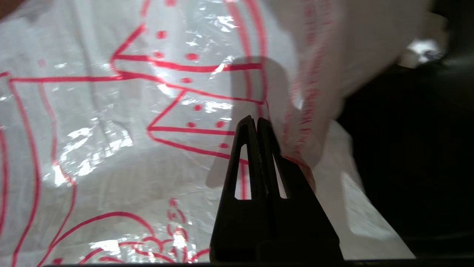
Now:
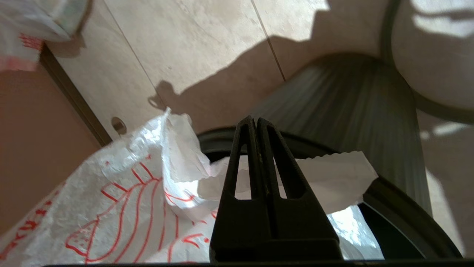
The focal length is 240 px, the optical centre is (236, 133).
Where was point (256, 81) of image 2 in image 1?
out of view
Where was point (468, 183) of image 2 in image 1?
out of view
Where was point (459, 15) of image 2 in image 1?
out of view
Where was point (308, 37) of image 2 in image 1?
out of view
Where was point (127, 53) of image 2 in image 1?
out of view
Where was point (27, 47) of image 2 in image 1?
out of view
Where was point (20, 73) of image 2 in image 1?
out of view
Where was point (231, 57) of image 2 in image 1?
out of view
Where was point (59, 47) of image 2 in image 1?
out of view
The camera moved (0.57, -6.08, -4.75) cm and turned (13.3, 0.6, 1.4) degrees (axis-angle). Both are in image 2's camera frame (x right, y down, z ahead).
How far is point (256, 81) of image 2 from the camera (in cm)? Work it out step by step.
In image 1: out of view, so can't triangulate
Estimated depth ≈ 44.6 cm
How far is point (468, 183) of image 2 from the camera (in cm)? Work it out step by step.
In image 1: out of view, so can't triangulate
Estimated depth ≈ 37.0 cm
